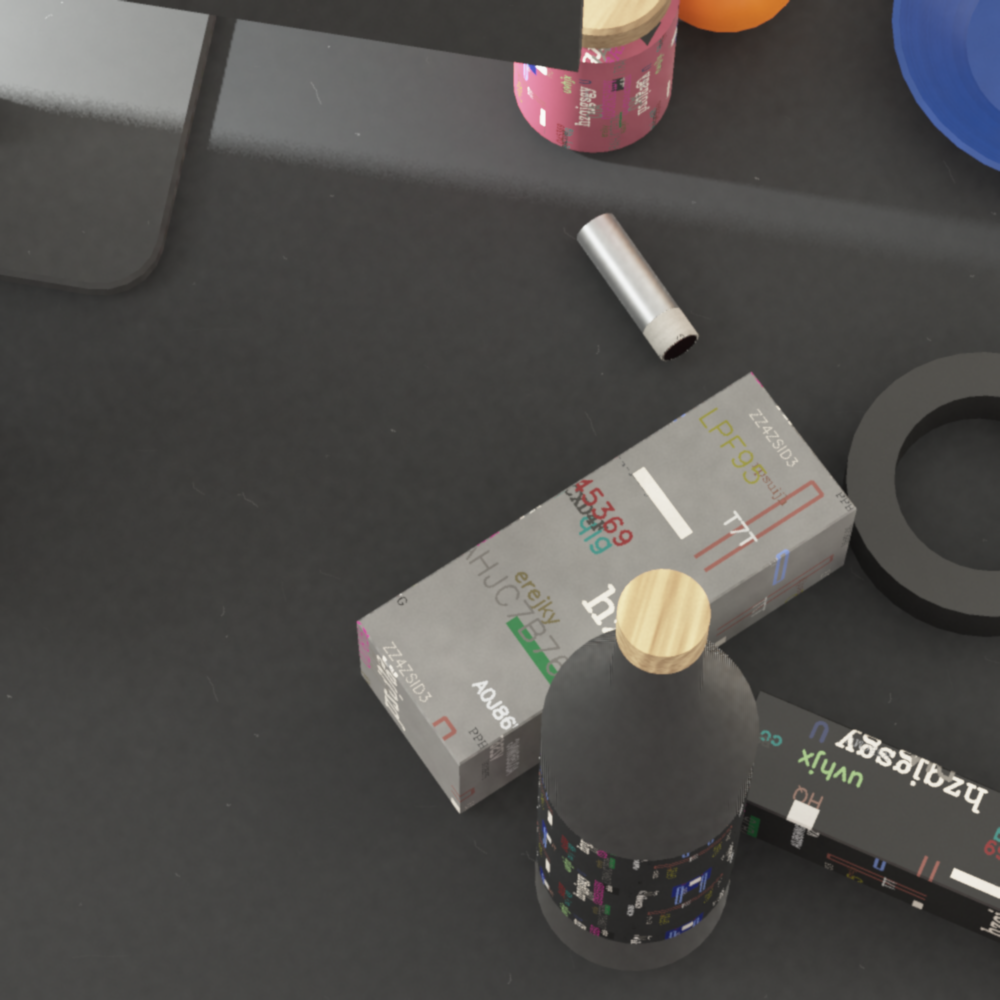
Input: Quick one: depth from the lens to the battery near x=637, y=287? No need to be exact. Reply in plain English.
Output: That's 1.6 meters.
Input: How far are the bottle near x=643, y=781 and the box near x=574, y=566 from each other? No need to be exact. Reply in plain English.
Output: The distance is about 0.2 meters.
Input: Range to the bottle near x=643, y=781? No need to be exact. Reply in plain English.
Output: Around 1.3 meters.
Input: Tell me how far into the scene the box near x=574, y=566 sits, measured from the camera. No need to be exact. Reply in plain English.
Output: 1.5 meters or so.
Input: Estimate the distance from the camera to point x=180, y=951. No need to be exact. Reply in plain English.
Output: Estimated at 1.5 meters.
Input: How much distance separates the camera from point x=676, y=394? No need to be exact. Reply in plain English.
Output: It's roughly 1.6 meters from the lens.
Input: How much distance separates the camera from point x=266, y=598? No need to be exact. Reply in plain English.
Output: I'd estimate 1.6 meters.
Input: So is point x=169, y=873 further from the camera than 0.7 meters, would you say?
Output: yes
